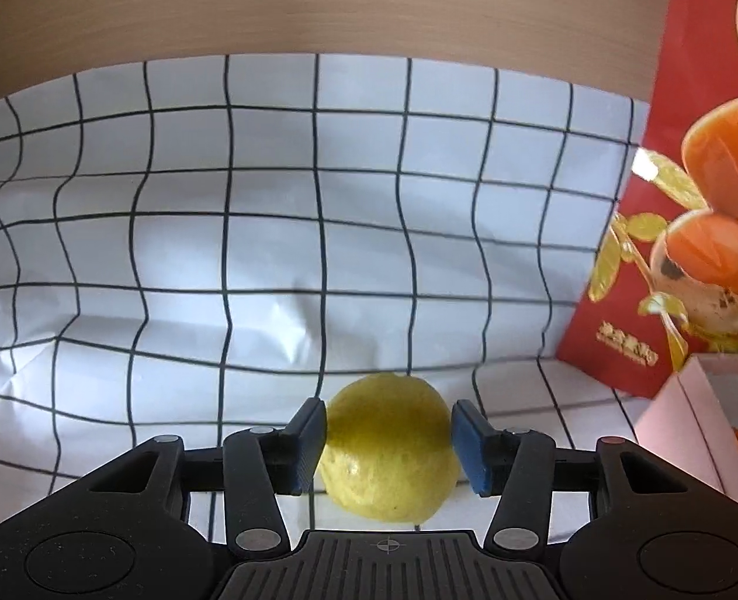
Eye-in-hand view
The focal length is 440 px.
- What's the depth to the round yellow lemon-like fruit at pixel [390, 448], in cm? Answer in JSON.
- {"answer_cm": 13.6}
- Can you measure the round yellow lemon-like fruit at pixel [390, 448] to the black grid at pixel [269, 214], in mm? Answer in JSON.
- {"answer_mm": 128}
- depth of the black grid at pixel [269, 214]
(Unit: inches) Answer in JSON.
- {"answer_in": 8.2}
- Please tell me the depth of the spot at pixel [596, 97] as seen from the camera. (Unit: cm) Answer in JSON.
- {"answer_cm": 21.0}
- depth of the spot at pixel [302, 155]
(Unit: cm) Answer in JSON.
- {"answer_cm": 22.9}
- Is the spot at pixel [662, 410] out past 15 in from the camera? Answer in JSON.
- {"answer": false}
